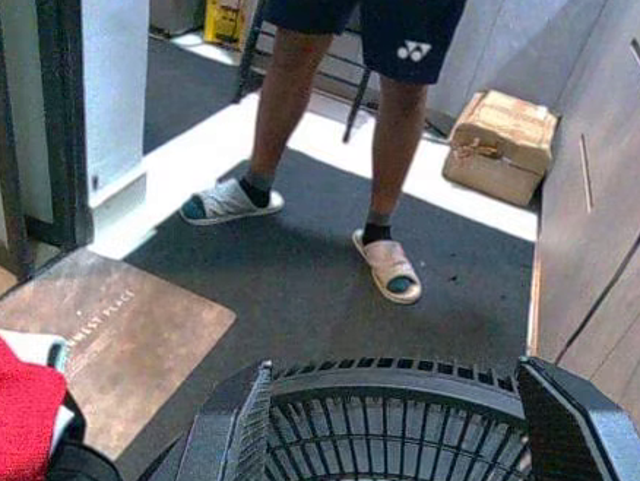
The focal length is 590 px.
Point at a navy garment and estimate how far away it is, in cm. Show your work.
Location: (415, 25)
Edge pixels: (268, 21), (458, 21)
Apparent size = 458 − 268 = 190 px
Actual size ≈ 34.7 cm
Distance = focal length × actual size / apparent size = 590 × 34.7 / 190 = 107.8 cm
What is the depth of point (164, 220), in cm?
127.0
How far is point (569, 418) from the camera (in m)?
0.086
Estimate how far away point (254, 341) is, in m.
1.084
